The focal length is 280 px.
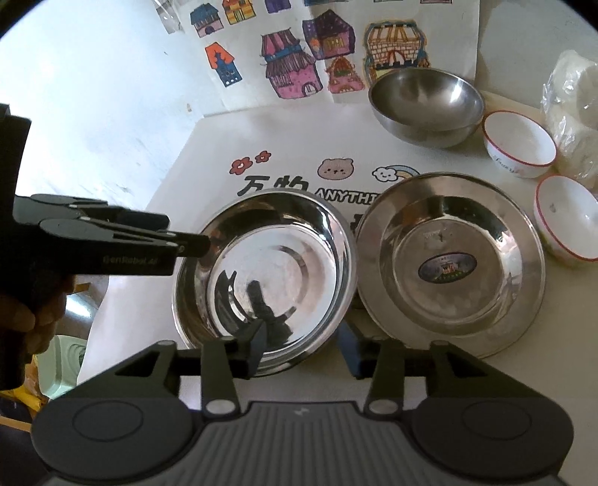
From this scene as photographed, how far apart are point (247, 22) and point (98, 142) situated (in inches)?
24.27

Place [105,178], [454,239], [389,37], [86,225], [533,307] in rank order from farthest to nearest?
[105,178] → [389,37] → [454,239] → [533,307] → [86,225]

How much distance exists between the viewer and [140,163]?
0.65 meters

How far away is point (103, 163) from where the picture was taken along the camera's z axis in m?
0.70

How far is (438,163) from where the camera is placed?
0.26 metres

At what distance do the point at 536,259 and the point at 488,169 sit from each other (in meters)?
0.12

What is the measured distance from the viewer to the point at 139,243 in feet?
0.43

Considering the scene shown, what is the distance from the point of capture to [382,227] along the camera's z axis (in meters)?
0.22

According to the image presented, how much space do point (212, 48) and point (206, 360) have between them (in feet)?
1.37

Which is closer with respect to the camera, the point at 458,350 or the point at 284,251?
the point at 458,350

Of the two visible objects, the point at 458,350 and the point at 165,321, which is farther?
the point at 165,321

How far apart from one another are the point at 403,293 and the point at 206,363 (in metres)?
0.17

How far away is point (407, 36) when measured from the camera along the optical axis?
0.755ft

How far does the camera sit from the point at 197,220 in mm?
319

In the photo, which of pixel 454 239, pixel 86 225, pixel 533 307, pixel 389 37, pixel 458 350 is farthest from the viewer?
pixel 389 37

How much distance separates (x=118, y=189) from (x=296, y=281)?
38.85 inches

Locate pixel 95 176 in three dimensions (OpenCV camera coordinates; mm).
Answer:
(-780, -285, 803)

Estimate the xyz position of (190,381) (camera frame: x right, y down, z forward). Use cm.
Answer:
(-10.6, 12.5, 22.7)

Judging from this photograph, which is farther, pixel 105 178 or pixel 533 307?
pixel 105 178

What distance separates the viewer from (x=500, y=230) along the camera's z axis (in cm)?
19.1

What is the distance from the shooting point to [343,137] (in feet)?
1.02

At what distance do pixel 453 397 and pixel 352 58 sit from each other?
0.36 meters

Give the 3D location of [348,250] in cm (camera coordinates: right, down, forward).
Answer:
(3.2, -0.1, 18.3)
